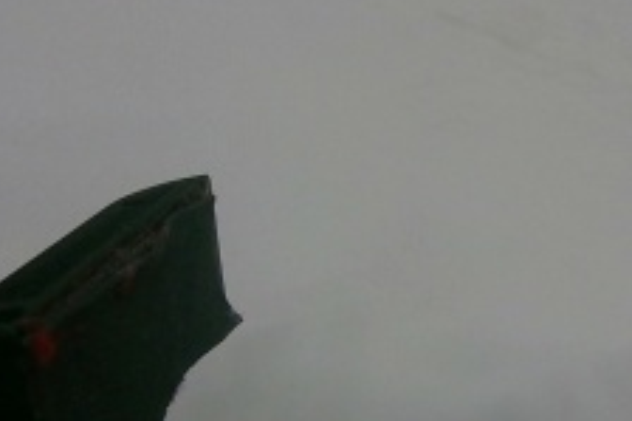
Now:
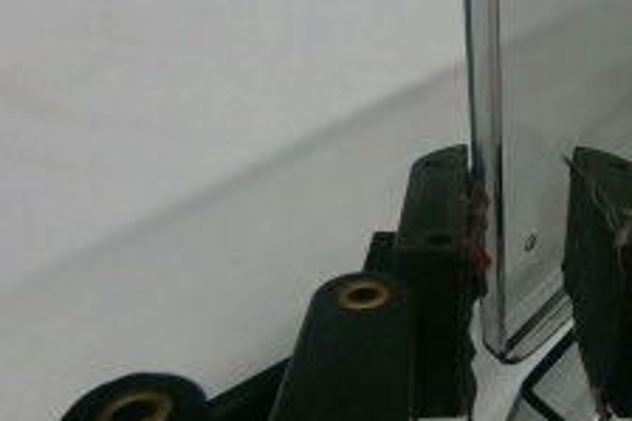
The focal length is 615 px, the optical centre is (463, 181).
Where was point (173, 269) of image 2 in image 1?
[613, 133]
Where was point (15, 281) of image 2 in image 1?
[529, 114]
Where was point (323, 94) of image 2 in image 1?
out of view
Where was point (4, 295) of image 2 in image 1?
[526, 118]
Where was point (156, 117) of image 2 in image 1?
[579, 64]
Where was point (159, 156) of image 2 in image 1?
[587, 82]
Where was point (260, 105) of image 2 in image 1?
out of view
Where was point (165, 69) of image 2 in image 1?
[576, 43]
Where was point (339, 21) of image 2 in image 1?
out of view
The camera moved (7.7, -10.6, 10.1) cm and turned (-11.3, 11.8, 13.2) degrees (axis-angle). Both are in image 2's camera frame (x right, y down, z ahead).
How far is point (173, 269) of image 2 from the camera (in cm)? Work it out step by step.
Same point in image 1: (613, 133)
Lens distortion: small
Corrected for the turn = (613, 133) rotated by (11.3, -11.8, -13.2) degrees = (458, -8)
Shift in x = 458 - 173 = 285 px
Pixels from centre = 458 - 463 = -5 px
Depth = (focal length * move right - pixels from centre * move ahead) / shift = (615 * 7.7 - (-5) * 10.1) / 285 = (4735.5 - (-50.5)) / 285 = 4786 / 285 = 16.8 cm
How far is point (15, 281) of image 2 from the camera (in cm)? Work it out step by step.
Same point in image 1: (529, 114)
Lens distortion: small
Corrected for the turn = (529, 114) rotated by (11.3, -11.8, -13.2) degrees = (370, -12)
Shift in x = 370 - 15 = 355 px
Pixels from centre = 370 - 463 = -93 px
Depth = (focal length * move right - pixels from centre * move ahead) / shift = (615 * 7.7 - (-93) * 10.1) / 355 = (4735.5 - (-939.3)) / 355 = 5674.8 / 355 = 16.0 cm
